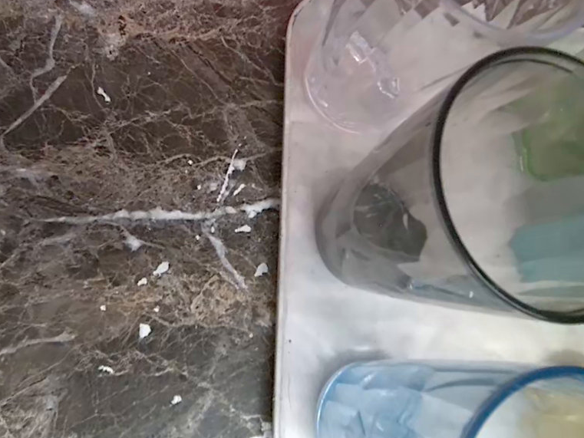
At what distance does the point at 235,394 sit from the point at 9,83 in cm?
19.9

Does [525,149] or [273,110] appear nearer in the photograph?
[525,149]

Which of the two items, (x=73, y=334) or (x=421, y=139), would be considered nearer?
(x=421, y=139)

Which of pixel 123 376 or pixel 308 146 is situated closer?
pixel 123 376

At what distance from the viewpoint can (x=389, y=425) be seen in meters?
0.20

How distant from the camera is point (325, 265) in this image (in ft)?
0.97

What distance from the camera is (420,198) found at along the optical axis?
169 mm

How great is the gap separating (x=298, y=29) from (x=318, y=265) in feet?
0.44

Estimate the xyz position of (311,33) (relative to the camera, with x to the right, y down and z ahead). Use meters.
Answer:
(0.010, -0.106, 0.311)

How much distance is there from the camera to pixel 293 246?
0.961 ft

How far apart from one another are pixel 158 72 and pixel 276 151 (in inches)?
3.19

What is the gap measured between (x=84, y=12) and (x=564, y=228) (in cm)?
25.9

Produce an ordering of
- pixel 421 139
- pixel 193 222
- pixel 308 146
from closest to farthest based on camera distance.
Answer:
1. pixel 421 139
2. pixel 193 222
3. pixel 308 146

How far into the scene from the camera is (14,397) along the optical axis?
0.800ft

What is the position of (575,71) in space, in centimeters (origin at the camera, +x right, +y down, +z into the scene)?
(9.4, -4.7, 18.6)

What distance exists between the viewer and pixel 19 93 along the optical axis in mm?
263

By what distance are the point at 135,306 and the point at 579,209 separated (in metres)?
0.20

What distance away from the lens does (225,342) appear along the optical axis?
27.8cm

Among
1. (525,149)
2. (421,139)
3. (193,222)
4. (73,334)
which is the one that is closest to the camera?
(421,139)

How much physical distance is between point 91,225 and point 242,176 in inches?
3.44

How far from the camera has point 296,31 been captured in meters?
0.31

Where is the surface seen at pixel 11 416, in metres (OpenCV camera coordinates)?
(-0.138, 0.090, 0.243)

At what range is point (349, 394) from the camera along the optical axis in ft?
0.82
